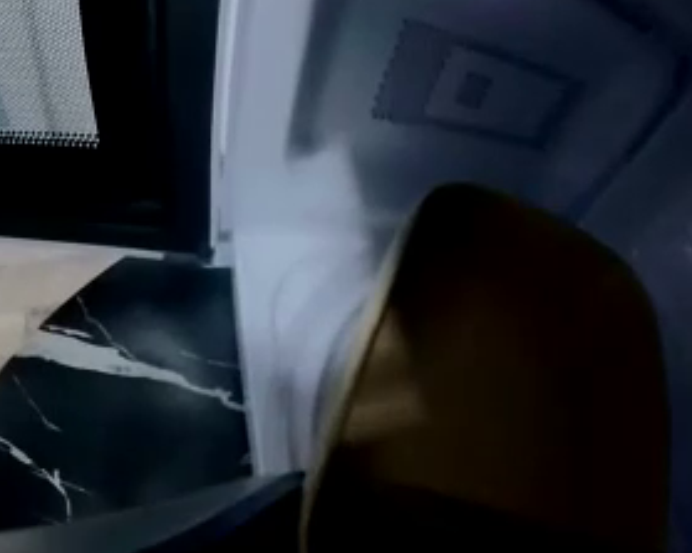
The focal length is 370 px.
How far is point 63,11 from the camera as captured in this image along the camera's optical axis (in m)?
0.115

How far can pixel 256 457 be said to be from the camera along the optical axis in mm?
174

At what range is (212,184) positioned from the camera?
18.4 cm

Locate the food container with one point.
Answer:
(514, 375)

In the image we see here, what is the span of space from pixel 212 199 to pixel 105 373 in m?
0.115

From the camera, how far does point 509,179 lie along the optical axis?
24.7 cm

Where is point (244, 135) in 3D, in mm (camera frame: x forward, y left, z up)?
(161, 46, 65)

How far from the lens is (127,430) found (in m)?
0.167

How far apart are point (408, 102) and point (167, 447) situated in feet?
0.725

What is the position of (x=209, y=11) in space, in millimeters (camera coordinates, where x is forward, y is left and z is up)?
(118, 50, 101)

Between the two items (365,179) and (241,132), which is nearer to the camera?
(241,132)

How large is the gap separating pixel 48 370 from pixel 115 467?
0.070m

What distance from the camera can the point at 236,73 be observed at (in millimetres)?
138

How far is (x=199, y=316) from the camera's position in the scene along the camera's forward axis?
0.705 ft

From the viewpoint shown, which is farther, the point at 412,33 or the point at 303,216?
the point at 303,216

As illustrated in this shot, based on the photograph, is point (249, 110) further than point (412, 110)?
No

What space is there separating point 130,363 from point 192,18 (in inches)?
6.95

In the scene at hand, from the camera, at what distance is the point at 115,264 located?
0.221 meters
